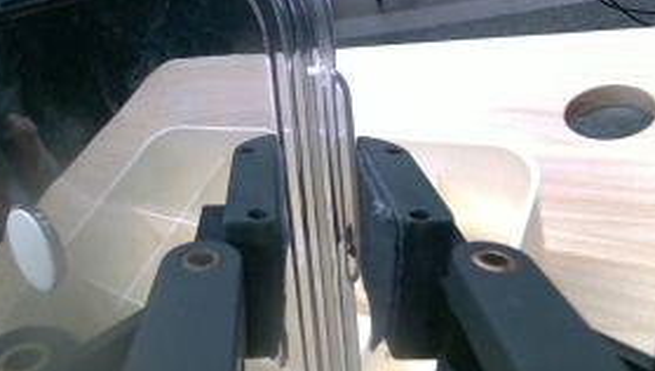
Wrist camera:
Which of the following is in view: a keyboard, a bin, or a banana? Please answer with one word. Bin
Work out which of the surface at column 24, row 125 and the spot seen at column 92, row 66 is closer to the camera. spot seen at column 92, row 66
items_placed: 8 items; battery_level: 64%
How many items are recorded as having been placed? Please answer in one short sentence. The record states that 8 items have been placed.
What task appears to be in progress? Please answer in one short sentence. The gripper appears to be handling clear, thin-walled items above an open bin.
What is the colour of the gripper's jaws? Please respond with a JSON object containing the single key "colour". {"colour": "black"}
